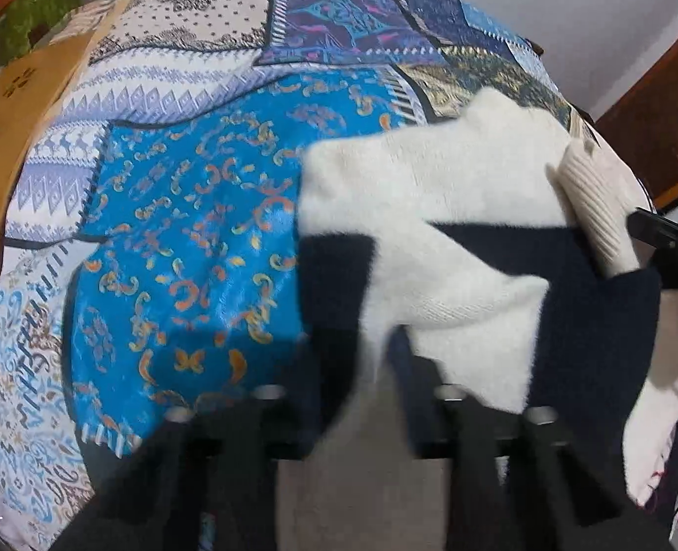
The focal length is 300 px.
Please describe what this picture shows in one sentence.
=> A cream and dark knitted garment lies on a colourful patchwork cover, with the dark, blurred parts of a gripper in the foreground.
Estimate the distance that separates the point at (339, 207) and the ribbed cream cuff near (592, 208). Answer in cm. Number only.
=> 15.1
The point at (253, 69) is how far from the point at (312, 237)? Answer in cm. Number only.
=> 19.3
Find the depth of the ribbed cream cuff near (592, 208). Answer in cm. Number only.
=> 13.1
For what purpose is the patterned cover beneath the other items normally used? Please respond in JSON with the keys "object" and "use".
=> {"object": "patterned cover", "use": "covering a bed"}
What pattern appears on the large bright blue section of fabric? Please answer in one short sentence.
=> It bears a scattered pattern of orange and pale curling, paisley-like motifs.
